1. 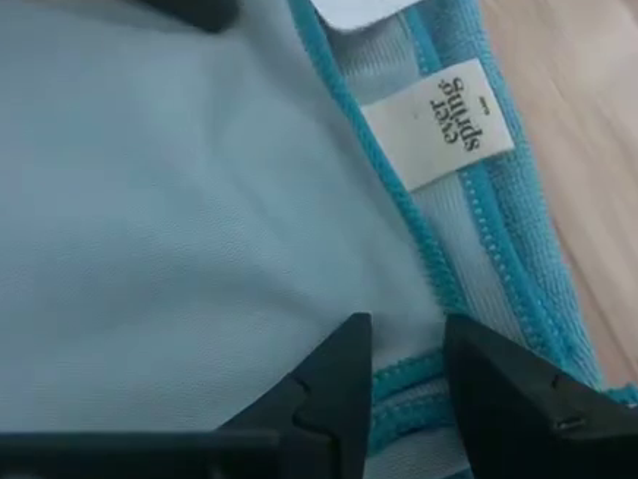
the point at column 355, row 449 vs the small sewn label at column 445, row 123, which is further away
The small sewn label at column 445, row 123.

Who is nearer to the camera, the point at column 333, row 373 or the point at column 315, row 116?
The point at column 333, row 373.

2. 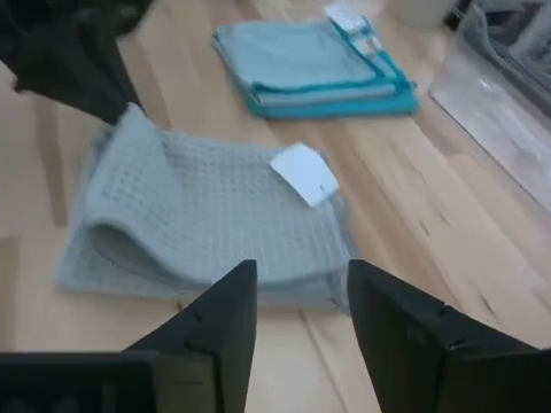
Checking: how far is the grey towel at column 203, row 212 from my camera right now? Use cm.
27.1 cm.

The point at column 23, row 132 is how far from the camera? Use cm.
28.5 cm.

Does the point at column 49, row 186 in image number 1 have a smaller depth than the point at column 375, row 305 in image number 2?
No.

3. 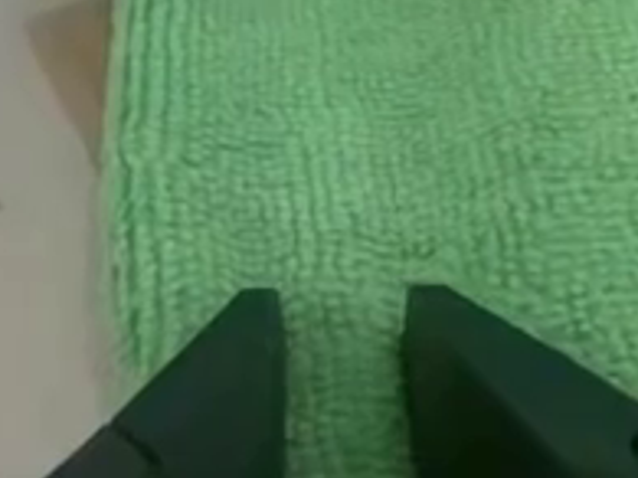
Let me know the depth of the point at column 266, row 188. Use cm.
12.6 cm.

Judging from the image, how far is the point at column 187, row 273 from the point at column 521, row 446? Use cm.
5.4 cm.

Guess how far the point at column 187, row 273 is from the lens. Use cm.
11.9 cm.

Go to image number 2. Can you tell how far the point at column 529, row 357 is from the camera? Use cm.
4.3 cm.

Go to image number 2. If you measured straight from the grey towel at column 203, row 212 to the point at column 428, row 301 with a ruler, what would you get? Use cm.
21.2 cm.

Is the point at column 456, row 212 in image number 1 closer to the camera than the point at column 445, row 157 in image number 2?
Yes.

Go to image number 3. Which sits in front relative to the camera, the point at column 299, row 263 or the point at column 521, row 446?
The point at column 521, row 446.

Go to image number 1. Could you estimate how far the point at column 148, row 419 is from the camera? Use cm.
9.9 cm.

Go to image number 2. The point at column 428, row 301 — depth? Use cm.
7.7 cm.

